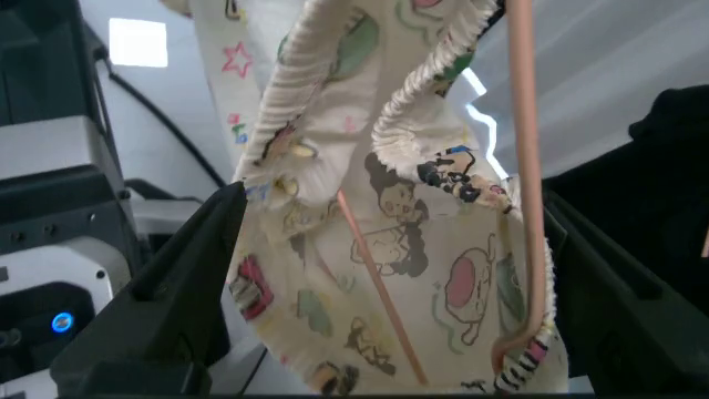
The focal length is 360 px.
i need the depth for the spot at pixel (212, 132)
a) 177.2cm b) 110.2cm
b)

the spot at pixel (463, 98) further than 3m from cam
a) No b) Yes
a)

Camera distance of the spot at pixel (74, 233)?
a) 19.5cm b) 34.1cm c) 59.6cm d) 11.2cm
b)

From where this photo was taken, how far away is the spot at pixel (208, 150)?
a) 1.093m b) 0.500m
a)

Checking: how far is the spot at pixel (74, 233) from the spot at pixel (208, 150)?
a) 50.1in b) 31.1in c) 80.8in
b)

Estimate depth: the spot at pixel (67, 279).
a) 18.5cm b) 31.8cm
b)

